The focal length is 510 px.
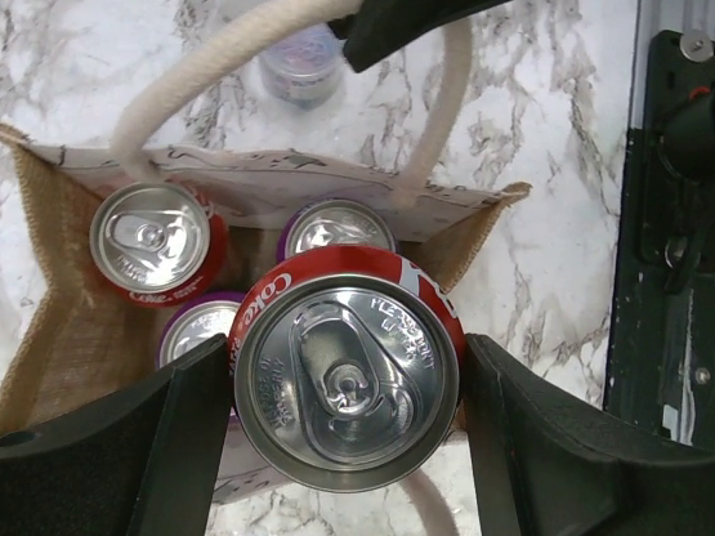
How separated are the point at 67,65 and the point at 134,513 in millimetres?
375

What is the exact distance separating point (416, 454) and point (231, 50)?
114 mm

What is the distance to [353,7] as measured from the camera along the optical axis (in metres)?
0.142

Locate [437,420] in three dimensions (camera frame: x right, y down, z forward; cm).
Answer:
(2.0, 3.7, 12.2)

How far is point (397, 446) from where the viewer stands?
4.79 inches

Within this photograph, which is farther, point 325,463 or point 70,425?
point 325,463

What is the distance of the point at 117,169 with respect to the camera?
222 millimetres

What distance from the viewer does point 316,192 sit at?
256 millimetres

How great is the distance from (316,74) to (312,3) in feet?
0.687

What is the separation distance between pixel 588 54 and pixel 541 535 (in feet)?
1.440

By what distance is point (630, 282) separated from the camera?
39.2cm

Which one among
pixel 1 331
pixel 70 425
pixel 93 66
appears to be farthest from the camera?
pixel 93 66

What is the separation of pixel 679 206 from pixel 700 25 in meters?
0.172

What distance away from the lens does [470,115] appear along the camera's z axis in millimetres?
395

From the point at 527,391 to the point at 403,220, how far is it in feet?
0.656

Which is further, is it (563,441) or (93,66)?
(93,66)

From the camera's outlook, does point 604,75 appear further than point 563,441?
Yes

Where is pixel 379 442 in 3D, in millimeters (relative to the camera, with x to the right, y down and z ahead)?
(5, 42, 121)

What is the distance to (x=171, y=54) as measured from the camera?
1.229 ft

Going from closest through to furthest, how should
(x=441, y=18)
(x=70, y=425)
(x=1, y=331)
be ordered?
1. (x=70, y=425)
2. (x=441, y=18)
3. (x=1, y=331)

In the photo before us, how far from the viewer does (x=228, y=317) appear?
240mm

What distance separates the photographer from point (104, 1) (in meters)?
0.374

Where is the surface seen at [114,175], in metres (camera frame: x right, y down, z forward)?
(-0.108, -0.041, 0.227)
